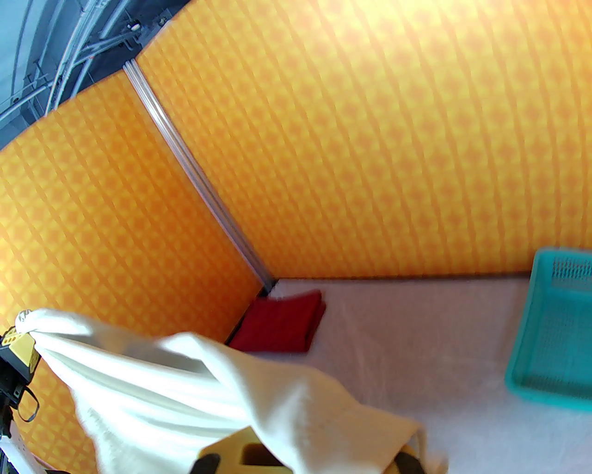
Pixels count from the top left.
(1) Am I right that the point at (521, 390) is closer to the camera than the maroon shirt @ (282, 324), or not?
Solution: Yes.
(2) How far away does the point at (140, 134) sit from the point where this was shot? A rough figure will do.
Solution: Approximately 77 centimeters.
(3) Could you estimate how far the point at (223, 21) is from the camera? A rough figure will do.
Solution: Approximately 53 centimeters.
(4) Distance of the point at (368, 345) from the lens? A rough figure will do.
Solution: Approximately 71 centimeters.
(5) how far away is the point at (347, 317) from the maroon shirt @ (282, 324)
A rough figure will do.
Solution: Approximately 19 centimeters.
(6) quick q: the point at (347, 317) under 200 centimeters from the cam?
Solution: Yes.
